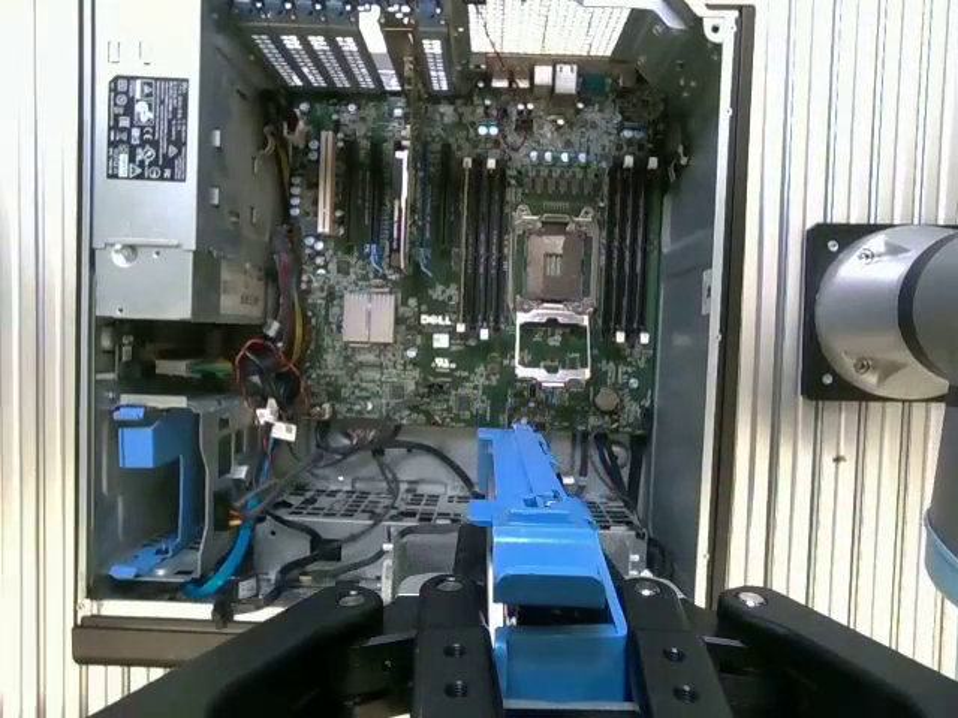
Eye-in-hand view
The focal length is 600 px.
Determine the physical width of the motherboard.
about 310 millimetres

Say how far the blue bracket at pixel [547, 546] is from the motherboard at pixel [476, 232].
about 429 millimetres

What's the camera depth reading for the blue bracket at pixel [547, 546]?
about 113 millimetres

